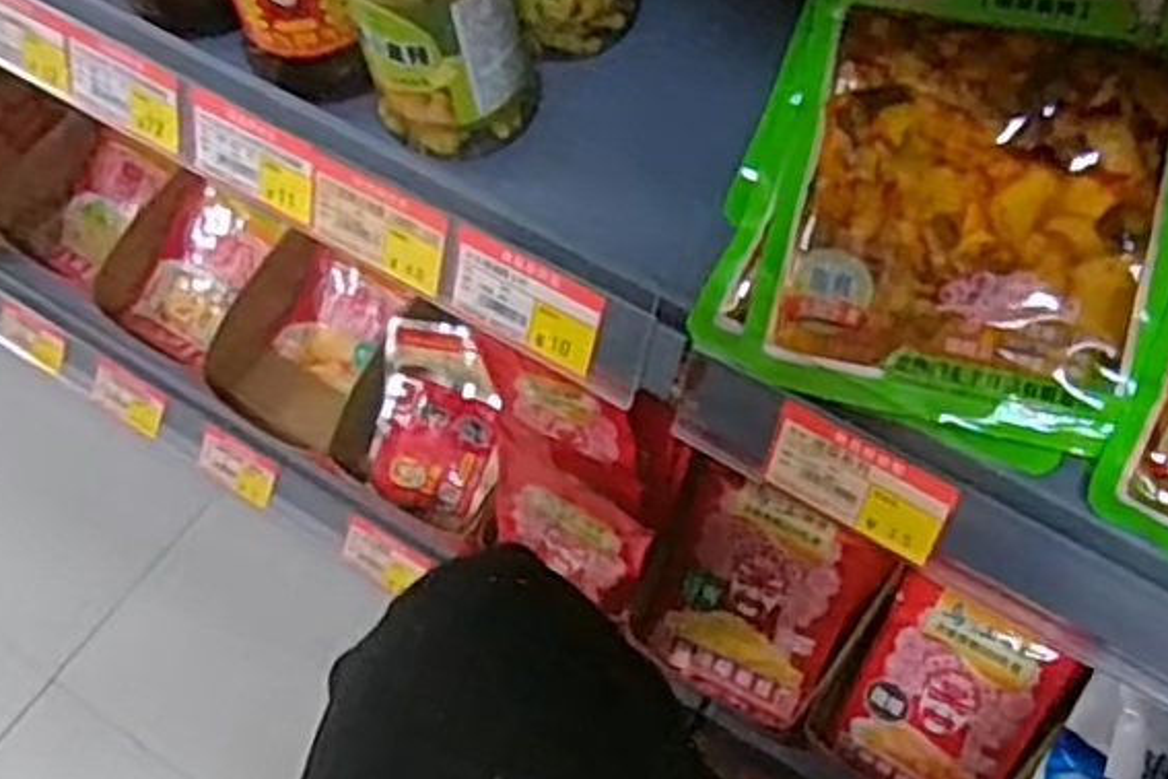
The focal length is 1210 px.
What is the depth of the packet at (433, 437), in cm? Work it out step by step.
Edge pixels: (452, 319), (423, 520)
Actual size ≈ 13.5 cm
Apparent size = √((452 − 423)² + (520 − 319)²) = 203 px
Distance = focal length × actual size / apparent size = 1210 × 13.5 / 203 = 80.5 cm
